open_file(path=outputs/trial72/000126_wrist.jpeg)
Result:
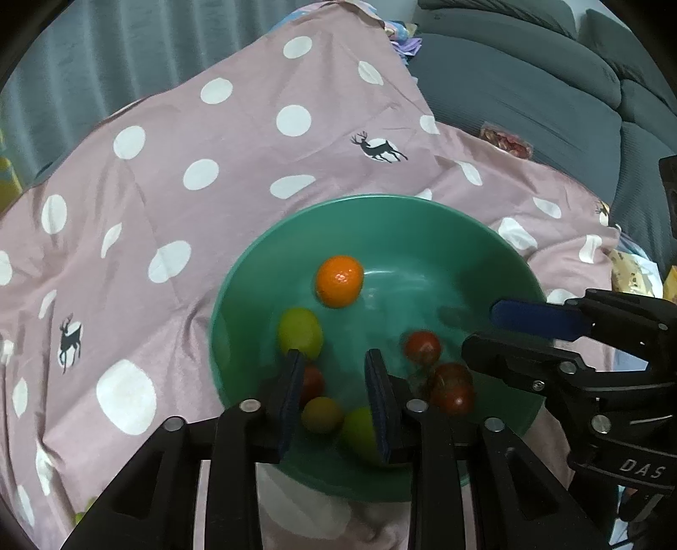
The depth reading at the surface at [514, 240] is 29.1cm.
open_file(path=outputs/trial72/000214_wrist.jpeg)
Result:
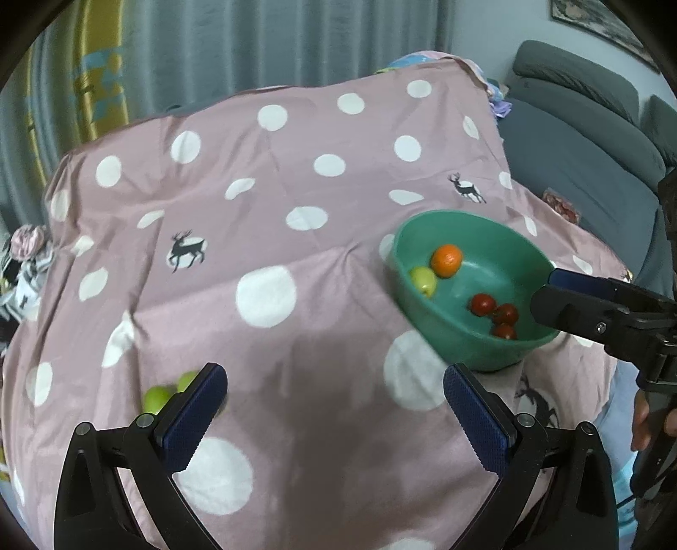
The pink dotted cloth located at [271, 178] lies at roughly 48.5cm from the camera.
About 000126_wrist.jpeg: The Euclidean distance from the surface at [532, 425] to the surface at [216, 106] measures 65.2cm.
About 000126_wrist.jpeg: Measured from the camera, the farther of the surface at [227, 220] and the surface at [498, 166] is the surface at [498, 166].
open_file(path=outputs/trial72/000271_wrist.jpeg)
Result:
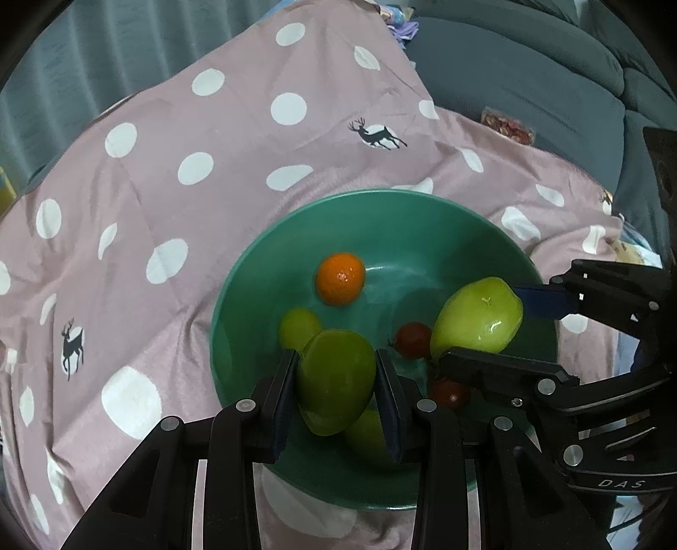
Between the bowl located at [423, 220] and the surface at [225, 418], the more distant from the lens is the bowl located at [423, 220].
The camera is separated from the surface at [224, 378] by 12.4cm.
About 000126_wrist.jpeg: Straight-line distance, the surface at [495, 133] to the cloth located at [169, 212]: 64.0cm.
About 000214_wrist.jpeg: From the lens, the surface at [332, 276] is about 28.9cm away.
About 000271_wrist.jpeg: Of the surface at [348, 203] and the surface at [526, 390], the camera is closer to the surface at [526, 390].
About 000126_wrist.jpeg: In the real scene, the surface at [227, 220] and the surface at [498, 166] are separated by 53.4cm, point to point.
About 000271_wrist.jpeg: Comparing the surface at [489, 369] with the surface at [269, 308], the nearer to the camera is the surface at [489, 369].
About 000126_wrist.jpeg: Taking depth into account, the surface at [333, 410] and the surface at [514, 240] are 31.4cm apart.
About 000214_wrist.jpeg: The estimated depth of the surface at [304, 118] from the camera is 51.1cm.
